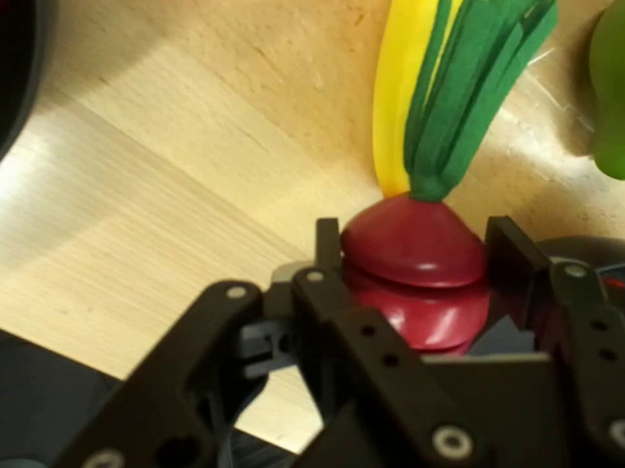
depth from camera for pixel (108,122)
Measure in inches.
8.3 in.

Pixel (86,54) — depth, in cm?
19.7 cm.

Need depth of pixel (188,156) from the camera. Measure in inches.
8.7 in.

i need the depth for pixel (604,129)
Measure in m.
0.209 m.

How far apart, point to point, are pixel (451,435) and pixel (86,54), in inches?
7.8 in.

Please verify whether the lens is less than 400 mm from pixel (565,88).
Yes.

